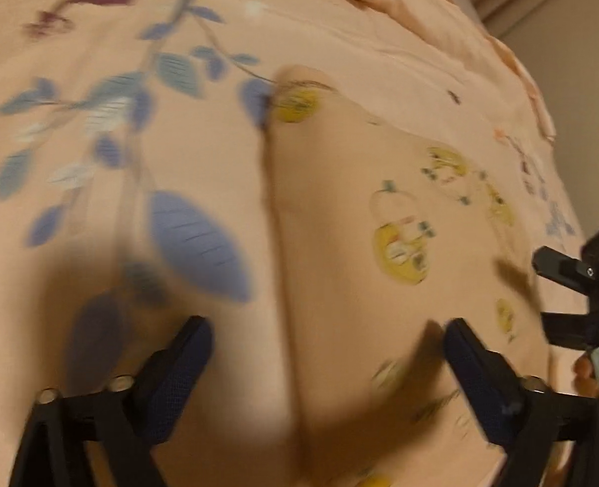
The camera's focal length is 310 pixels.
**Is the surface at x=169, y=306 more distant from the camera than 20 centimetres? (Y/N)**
N

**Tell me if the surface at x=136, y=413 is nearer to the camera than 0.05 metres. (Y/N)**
N

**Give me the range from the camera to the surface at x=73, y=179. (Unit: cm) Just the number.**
10.0

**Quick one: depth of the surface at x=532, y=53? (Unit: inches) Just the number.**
36.4

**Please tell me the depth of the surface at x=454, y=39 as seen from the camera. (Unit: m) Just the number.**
0.408

